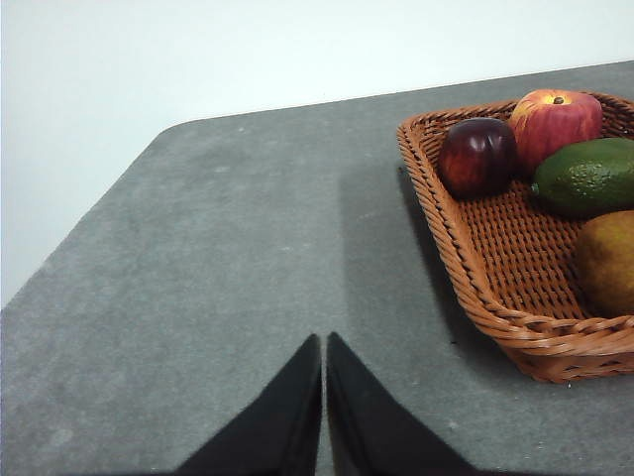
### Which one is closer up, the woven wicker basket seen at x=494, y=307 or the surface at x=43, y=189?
The woven wicker basket seen at x=494, y=307 is the nearer one.

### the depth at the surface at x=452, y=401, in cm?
It's about 23.4 cm away.

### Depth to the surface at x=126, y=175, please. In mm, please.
I'd say 574 mm.

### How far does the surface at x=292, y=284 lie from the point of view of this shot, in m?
Roughly 0.334 m from the viewpoint.

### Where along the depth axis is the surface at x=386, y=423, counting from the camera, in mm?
78 mm or so.

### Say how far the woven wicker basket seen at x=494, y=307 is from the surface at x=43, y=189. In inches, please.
Roughly 31.8 in.

